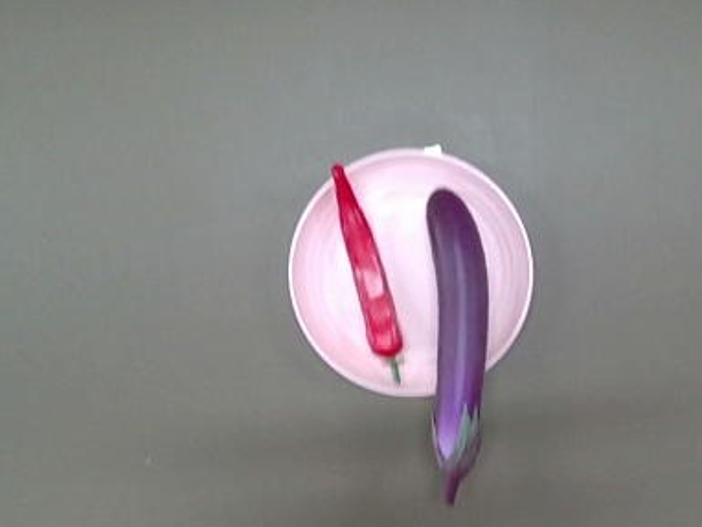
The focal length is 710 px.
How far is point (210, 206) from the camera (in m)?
0.599
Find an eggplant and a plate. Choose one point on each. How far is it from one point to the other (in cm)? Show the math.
Eggplant: pixel (458, 256), depth: about 54.2 cm
Plate: pixel (394, 182), depth: about 58.8 cm
Difference in the image plane: about 8.3 cm
Depth difference = 58.8 - 54.2 = 4.6 cm
Total distance = sqrt(difference in the image plane^2 + depth difference^2) = sqrt(8.3^2 + 4.6^2) = 9.5 cm
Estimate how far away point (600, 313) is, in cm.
61.0
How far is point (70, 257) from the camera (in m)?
0.603
